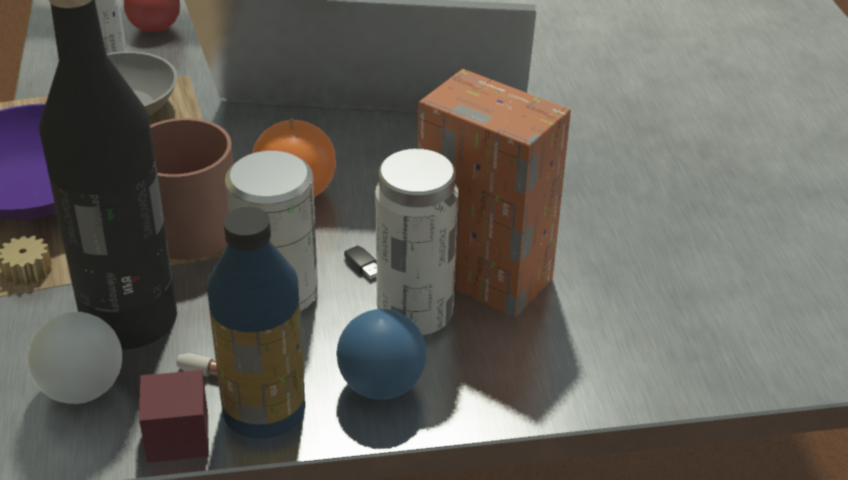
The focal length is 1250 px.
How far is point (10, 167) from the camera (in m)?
1.141
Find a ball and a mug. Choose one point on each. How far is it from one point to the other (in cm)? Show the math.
Ball: at (74, 357), depth ~ 87.9 cm
Mug: at (192, 192), depth ~ 100.9 cm
Difference across the image ~ 13.5 cm
Depth difference = 100.9 - 87.9 = 13.0 cm
Total distance = sqrt(difference across the image**2 + depth difference**2) = sqrt(13.5**2 + 13.0**2) = 18.7 cm
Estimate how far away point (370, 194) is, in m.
1.127
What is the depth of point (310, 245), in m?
0.970
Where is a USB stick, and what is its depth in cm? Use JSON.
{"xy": [361, 261], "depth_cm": 104.0}
